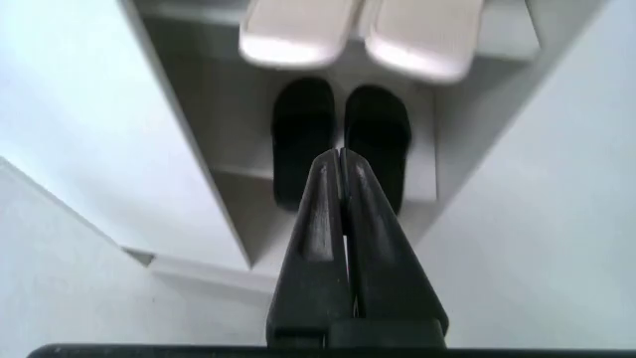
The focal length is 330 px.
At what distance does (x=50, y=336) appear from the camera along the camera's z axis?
578mm

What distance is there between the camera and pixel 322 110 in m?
0.330

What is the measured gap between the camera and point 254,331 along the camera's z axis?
0.536m

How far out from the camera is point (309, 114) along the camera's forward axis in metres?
0.330

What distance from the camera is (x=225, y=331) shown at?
0.541 meters

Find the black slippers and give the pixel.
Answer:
(372, 131)
